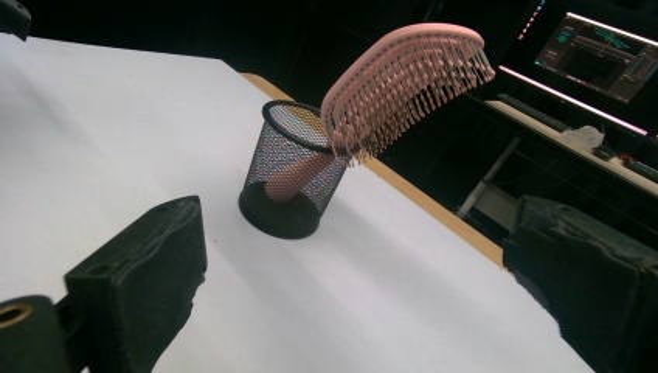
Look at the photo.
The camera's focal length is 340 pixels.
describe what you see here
a pink hairbrush sits handle-down in a black mesh cup on a white tabletop, with dark gripper fingers on either side of the view. the background is mostly dark, with a lit screen on another desk at the upper right.
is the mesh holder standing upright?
yes, it's upright
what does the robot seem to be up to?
putting a hairbrush in a holder or taking it out
Find the distance between the lit monitor near (606, 53) and the camera. Report lengths in centimeters. A rough figure will do. Number only.
125
